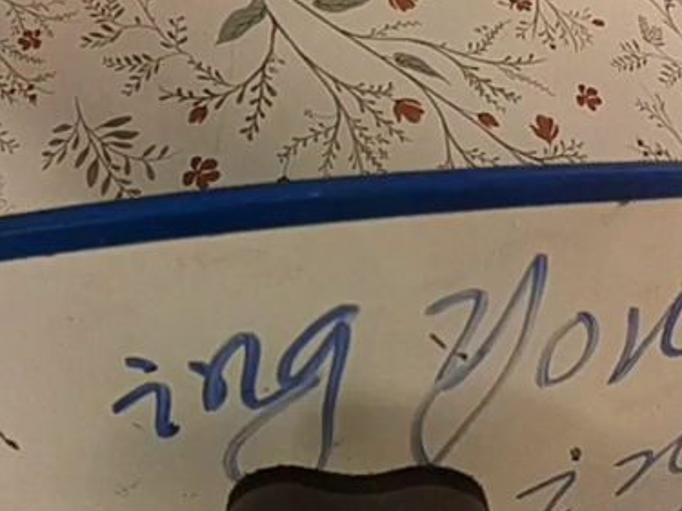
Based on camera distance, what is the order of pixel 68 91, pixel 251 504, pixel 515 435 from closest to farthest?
1. pixel 251 504
2. pixel 515 435
3. pixel 68 91

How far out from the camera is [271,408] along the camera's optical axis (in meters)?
0.107

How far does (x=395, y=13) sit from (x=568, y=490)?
0.264m

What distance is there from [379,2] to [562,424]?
264mm

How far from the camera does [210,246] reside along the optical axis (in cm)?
9.0

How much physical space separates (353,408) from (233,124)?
0.668 feet

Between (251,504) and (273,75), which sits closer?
(251,504)

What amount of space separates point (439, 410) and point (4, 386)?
0.263 feet

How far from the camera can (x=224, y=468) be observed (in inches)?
4.45

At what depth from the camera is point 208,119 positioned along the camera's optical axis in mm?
285

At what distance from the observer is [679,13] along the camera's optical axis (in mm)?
362

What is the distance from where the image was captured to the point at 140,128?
27.9 centimetres

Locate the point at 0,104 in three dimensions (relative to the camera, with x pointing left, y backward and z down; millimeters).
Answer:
(170, -274, -78)

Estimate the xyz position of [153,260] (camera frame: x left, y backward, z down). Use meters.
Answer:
(0.028, -0.090, 0.001)

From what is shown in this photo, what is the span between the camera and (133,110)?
0.281 m

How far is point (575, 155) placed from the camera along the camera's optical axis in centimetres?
30.7

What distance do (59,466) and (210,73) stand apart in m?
0.228

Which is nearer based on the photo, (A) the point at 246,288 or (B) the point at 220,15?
(A) the point at 246,288

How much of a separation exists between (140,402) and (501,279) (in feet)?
0.215

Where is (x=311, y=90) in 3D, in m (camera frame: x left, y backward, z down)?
(0.014, -0.297, -0.081)

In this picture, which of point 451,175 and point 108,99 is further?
point 108,99

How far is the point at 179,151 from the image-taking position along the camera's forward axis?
0.911 feet

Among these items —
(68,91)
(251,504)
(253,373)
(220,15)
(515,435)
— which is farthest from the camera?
(220,15)
